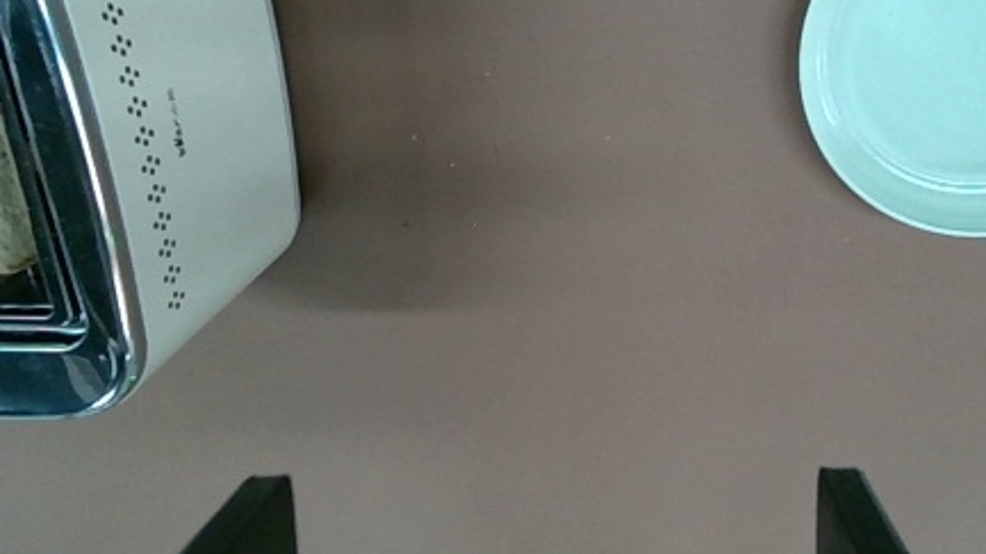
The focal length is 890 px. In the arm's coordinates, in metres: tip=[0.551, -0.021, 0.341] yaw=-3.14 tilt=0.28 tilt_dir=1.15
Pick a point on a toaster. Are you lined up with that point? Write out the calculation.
Toaster: pixel (158, 106)
Spot straight below the gripper: (672, 56)
Offset right in the picture ≈ -0.219 m
Offset up in the picture ≈ 0.008 m (measured in the arm's xy plane; from this camera angle, the point appears below the landing spot)
Picture right, in the arm's axes = (cos(yaw), sin(yaw)) = (cos(-3.14), sin(-3.14)) = (-1.000, -0.002)
Picture up, in the arm's axes = (-sin(yaw), cos(yaw)) = (0.002, -1.000)
Move = offset right × picture right + offset up × picture up = -0.219 × (-1.000, -0.002) + 0.008 × (0.002, -1.000) = (0.219, -0.008) m
Target = tip + move = (0.551, -0.021) + (0.219, -0.008) = (0.770, -0.029) m
Distance to move = √(0.219² + (-0.008)²) = 0.219 m
Lined up (within 0.02 m)? 0.219 ≥ 0.02, so no
